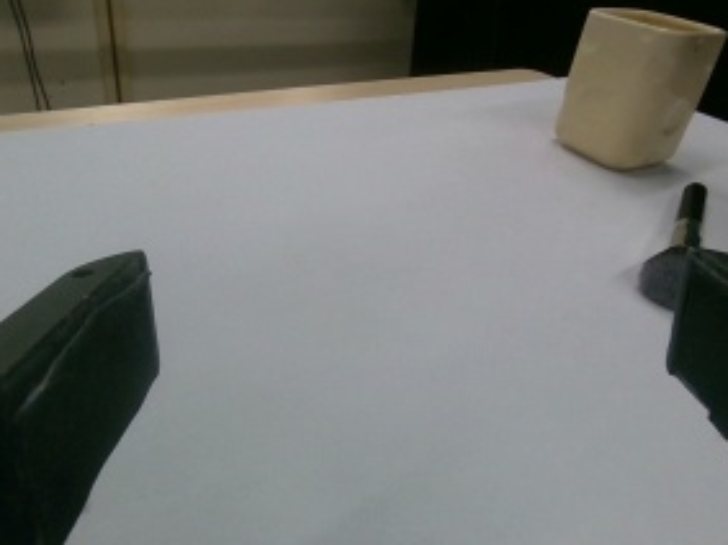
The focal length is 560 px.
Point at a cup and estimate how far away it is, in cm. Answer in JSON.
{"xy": [641, 86], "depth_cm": 40.3}
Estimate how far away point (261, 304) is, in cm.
25.6
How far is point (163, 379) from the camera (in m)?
0.21
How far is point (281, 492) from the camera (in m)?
0.18
